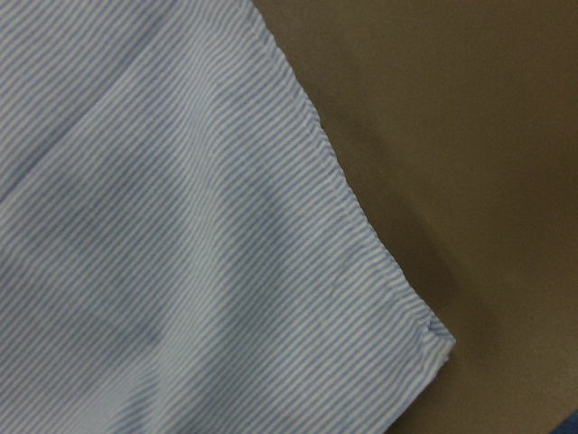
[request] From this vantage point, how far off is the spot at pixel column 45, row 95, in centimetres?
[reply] Depth: 15.6 cm.
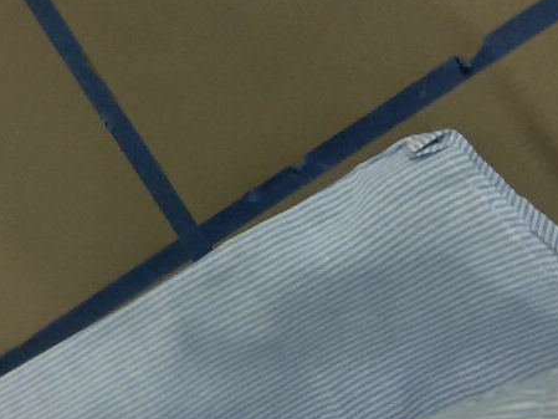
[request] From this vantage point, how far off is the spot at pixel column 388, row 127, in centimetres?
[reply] Depth: 21.0 cm.
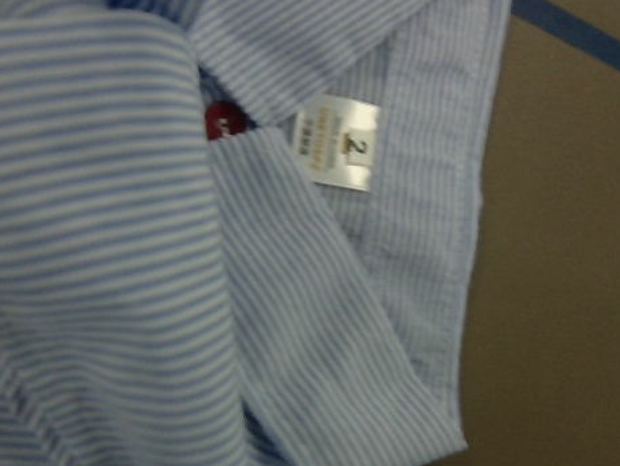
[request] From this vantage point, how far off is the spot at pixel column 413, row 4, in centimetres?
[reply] Depth: 18.2 cm.
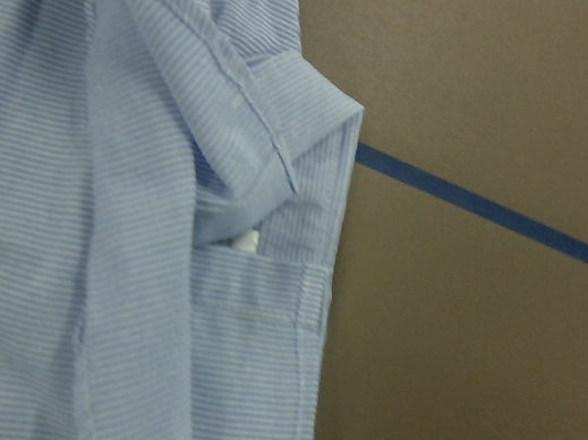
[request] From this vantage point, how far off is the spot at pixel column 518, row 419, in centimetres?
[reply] Depth: 25.8 cm.
